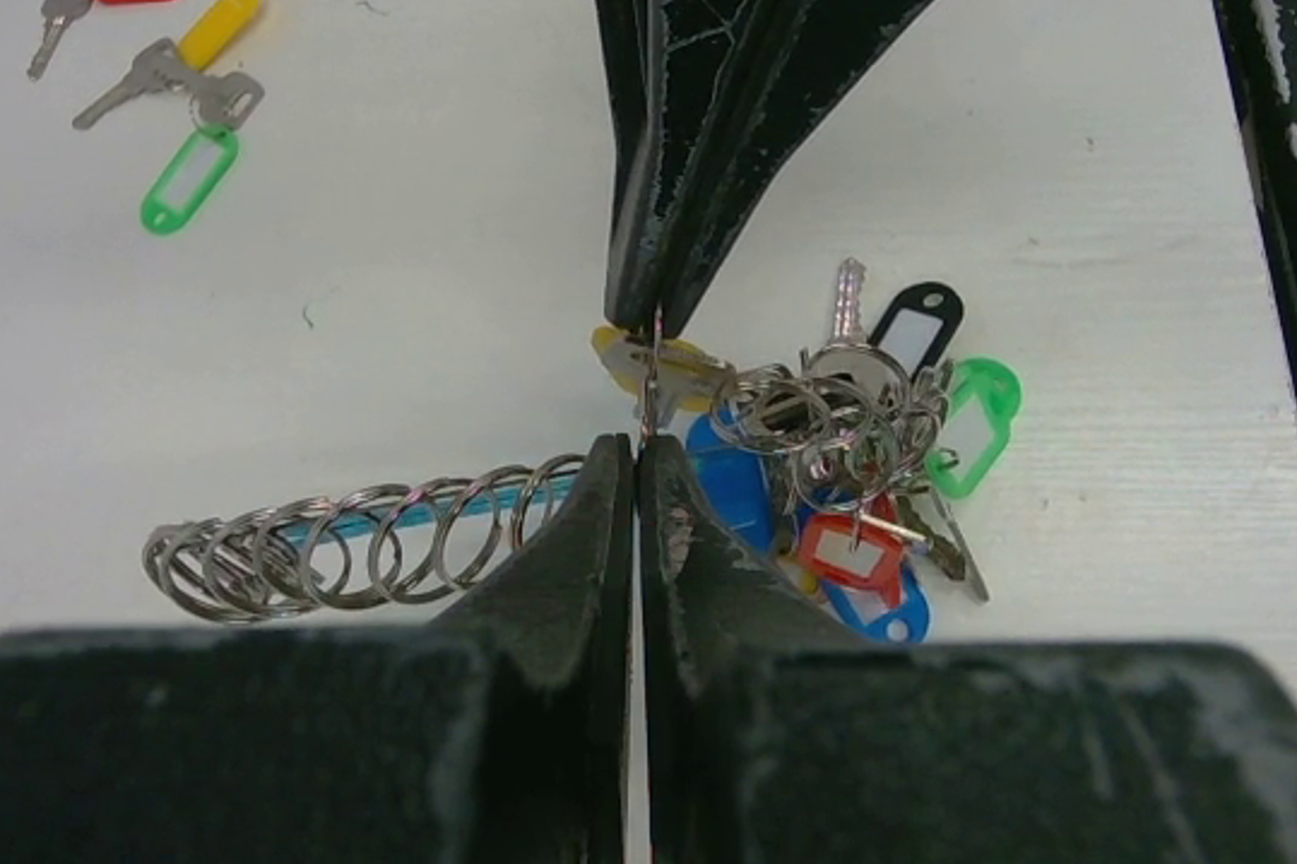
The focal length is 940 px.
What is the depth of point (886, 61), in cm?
32.0
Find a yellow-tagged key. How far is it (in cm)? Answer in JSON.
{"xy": [239, 3], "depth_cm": 37.7}
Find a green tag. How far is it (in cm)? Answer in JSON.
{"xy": [208, 155], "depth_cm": 35.8}
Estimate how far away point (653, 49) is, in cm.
11.5
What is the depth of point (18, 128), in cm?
38.6
